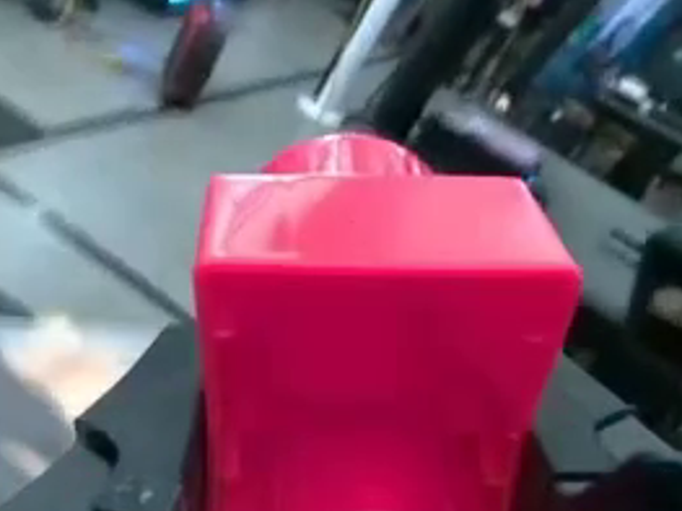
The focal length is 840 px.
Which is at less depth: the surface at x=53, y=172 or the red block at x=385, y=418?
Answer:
I'd say the red block at x=385, y=418.
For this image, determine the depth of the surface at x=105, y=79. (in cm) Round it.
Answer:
Close to 348 centimeters.
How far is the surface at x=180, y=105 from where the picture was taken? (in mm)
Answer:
Somewhere near 3686 millimeters.
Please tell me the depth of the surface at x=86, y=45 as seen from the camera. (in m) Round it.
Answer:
I'd estimate 3.71 meters.
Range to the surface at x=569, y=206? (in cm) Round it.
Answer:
The depth is 105 centimeters.
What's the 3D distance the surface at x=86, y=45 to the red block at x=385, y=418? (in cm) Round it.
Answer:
394 centimeters
